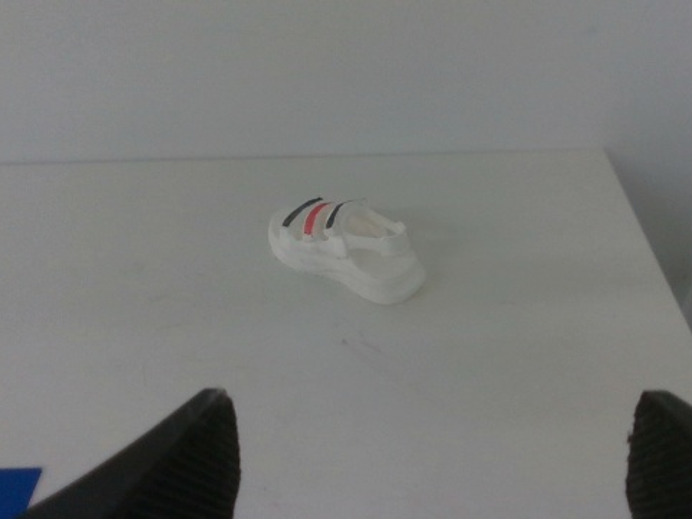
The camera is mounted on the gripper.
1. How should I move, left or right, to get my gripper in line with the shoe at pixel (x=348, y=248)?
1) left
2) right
1) left
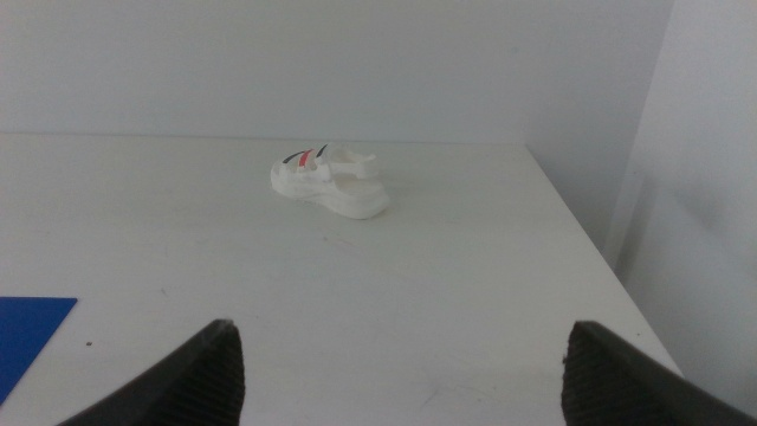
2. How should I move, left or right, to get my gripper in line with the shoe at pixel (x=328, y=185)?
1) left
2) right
1) left
